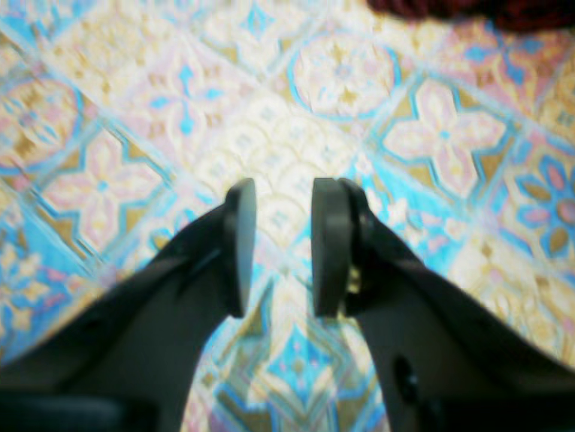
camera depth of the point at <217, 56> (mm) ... 258
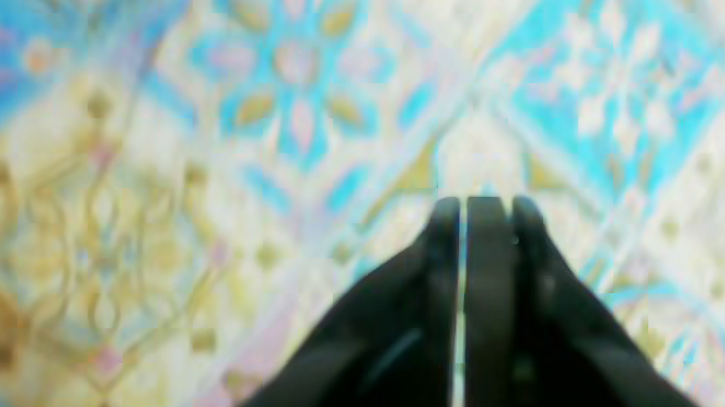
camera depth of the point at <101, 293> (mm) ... 194
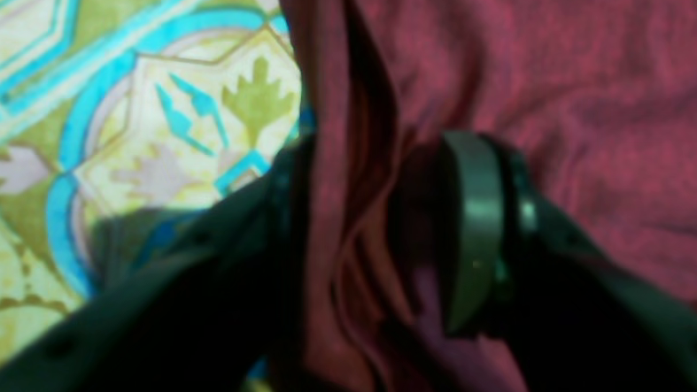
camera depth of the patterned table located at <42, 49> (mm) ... 121
